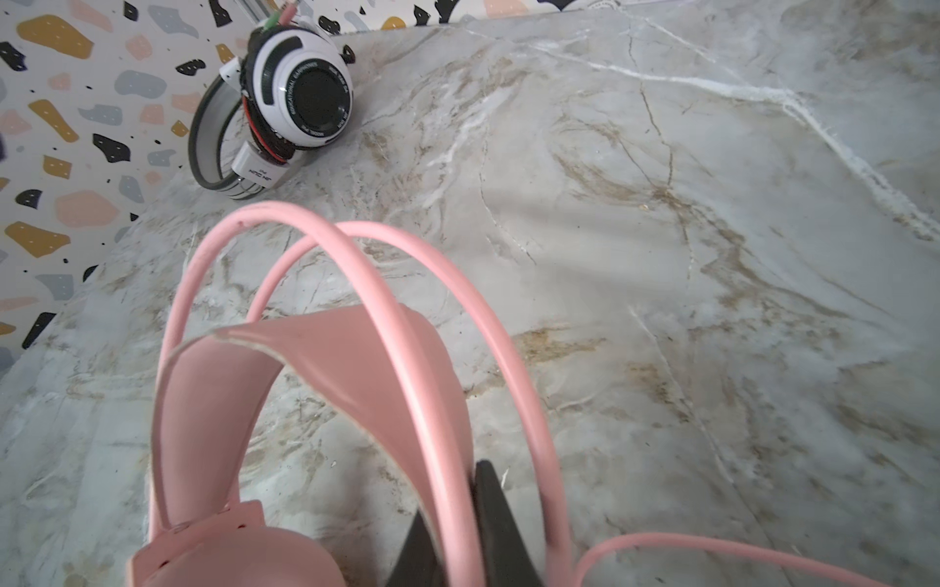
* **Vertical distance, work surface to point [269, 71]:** 8.9 centimetres
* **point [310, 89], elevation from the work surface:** 6.3 centimetres
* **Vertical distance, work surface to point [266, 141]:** 4.8 centimetres
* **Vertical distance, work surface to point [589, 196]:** 0.0 centimetres
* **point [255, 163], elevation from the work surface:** 3.7 centimetres
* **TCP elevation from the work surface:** 9.5 centimetres
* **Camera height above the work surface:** 19.5 centimetres
